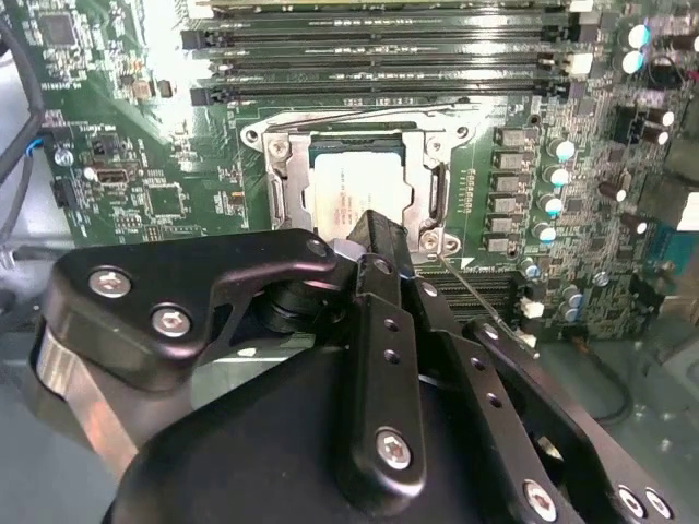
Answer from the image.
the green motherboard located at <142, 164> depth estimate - 20 cm.
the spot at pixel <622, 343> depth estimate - 25 cm.
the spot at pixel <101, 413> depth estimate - 6 cm.
